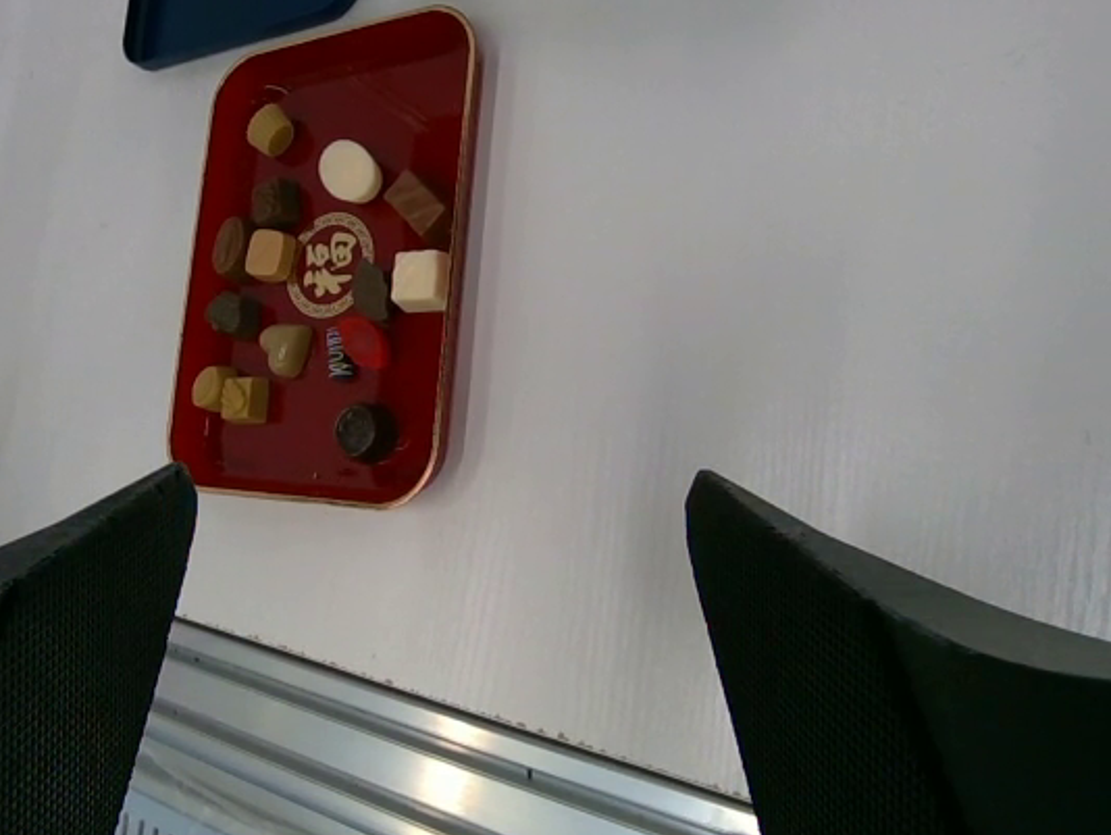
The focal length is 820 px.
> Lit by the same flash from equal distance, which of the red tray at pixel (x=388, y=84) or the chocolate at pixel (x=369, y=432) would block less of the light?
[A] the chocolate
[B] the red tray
[A]
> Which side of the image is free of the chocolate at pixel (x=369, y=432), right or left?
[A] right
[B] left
[A]
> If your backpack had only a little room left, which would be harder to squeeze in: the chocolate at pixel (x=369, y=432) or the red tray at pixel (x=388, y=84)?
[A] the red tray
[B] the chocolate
[A]
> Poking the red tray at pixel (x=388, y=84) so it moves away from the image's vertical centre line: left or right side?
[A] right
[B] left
[A]
